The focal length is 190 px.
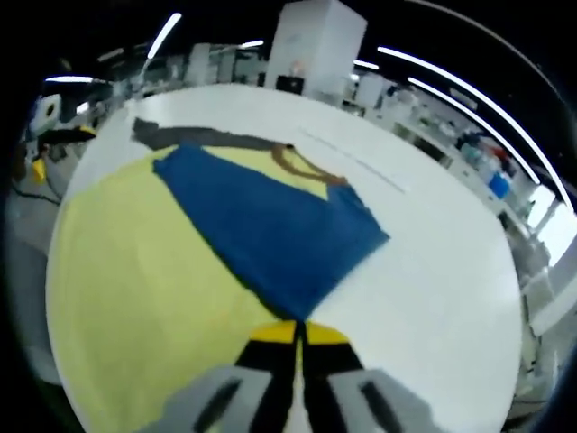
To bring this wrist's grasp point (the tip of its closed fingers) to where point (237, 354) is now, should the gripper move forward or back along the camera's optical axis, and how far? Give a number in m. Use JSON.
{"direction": "back", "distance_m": 0.026}

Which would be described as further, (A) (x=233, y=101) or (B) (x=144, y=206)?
(A) (x=233, y=101)

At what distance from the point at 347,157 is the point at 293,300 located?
328 millimetres

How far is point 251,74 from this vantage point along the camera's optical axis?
12.376 feet

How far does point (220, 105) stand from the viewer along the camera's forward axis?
546 mm

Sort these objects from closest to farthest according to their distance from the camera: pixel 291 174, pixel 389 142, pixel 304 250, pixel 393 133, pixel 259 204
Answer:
1. pixel 304 250
2. pixel 259 204
3. pixel 291 174
4. pixel 389 142
5. pixel 393 133

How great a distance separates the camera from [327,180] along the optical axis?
0.861 feet

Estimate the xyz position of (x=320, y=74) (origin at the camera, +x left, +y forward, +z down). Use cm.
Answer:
(-34.6, 197.2, -223.0)

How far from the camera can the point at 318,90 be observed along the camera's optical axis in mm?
2175

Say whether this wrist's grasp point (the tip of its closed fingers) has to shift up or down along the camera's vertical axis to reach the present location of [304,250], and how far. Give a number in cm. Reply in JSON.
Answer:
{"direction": "up", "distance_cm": 4.0}

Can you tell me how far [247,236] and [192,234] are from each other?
5.4 cm

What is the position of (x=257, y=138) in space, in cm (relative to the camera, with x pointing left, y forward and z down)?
(7.6, 33.5, -18.5)

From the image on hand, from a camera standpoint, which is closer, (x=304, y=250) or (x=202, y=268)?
(x=202, y=268)

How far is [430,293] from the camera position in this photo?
0.17 metres

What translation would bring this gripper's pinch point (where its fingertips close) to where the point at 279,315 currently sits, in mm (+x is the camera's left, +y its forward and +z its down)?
(24, 1, 5)

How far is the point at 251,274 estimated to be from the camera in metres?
0.14

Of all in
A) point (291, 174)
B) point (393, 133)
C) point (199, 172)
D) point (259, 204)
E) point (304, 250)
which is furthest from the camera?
point (393, 133)

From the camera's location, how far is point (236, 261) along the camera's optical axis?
0.491 feet

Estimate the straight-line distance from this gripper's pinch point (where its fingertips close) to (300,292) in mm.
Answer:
16

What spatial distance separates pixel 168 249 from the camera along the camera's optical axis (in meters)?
0.14

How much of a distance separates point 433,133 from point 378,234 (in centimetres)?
366.6

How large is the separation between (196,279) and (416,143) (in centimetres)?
336.1

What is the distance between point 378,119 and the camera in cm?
180.1

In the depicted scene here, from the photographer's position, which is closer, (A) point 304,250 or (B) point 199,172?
(A) point 304,250

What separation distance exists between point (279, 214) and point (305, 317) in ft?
0.35

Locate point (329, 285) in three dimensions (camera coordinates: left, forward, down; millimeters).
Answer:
(-26, 142, 41)

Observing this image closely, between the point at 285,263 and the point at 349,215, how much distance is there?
0.11 meters
